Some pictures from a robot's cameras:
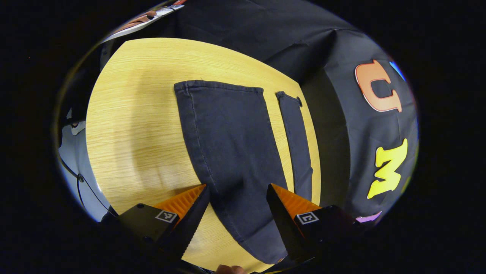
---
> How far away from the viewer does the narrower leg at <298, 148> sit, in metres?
0.333 m
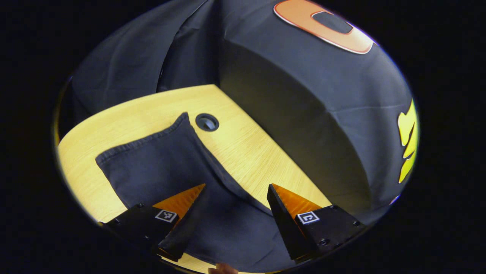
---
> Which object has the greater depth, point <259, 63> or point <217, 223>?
point <259, 63>
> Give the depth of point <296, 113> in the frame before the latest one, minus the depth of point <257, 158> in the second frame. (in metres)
0.104 m
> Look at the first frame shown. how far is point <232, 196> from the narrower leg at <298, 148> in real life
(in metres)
0.258 m
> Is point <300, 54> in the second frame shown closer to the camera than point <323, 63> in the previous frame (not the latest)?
yes
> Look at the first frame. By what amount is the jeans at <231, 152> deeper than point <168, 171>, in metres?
0.058 m
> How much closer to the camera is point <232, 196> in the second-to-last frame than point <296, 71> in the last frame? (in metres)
0.039 m
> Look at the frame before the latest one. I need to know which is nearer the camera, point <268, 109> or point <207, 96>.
point <207, 96>
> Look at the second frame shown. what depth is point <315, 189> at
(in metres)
0.318 m
